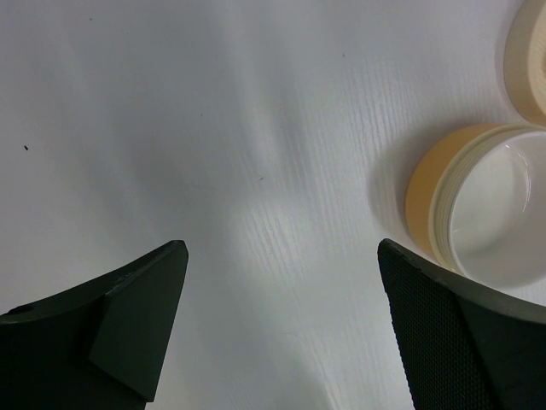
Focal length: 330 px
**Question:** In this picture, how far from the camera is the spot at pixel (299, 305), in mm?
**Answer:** 269 millimeters, roughly.

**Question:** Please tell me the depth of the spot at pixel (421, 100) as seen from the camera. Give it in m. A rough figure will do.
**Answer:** Roughly 0.24 meters from the viewpoint.

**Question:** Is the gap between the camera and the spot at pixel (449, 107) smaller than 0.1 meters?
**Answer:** no

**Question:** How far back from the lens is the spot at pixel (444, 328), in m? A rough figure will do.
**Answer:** Somewhere near 0.09 meters.

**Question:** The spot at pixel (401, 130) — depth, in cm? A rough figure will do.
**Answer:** 24 centimeters, roughly.

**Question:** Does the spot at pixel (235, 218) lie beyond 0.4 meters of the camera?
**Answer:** no

